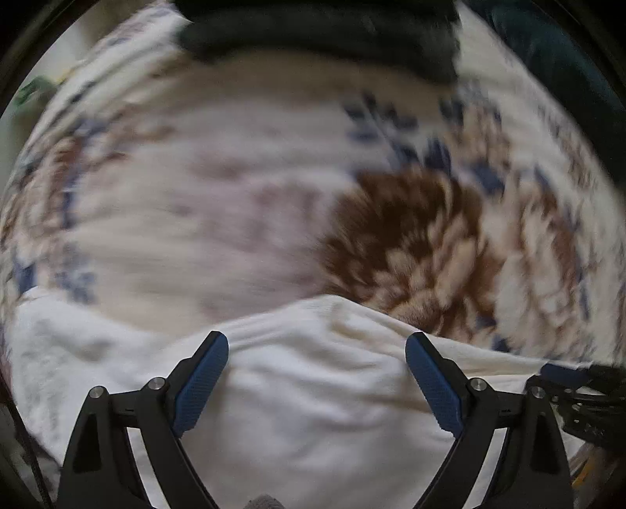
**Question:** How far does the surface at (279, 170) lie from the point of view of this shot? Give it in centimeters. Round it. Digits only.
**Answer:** 15

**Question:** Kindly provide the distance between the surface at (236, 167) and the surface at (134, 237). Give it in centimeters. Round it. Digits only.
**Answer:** 9

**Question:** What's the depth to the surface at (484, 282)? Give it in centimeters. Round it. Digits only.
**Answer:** 15

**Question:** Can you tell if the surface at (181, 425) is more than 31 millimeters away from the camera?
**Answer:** yes

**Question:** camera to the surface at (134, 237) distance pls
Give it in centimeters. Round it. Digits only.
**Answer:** 13

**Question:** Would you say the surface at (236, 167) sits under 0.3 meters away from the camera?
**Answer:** yes

